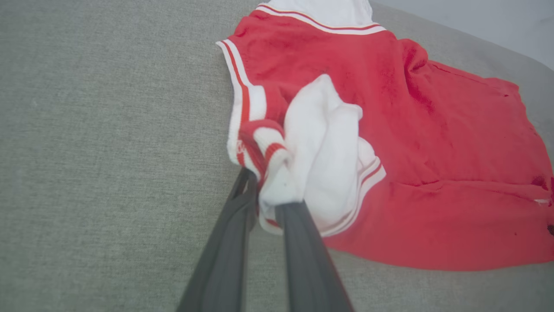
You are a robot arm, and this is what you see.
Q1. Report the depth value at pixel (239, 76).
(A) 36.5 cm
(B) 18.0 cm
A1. B

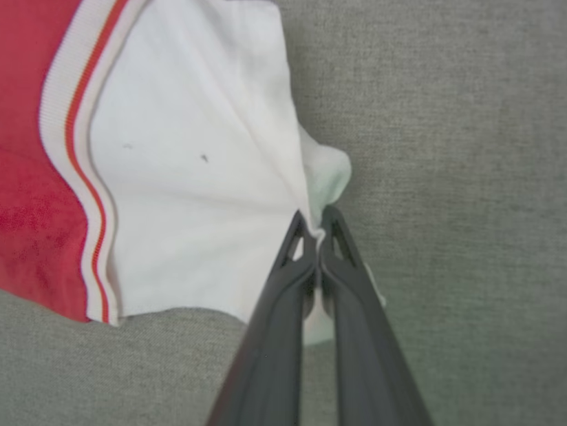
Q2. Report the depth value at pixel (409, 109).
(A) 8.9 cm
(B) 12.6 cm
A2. B

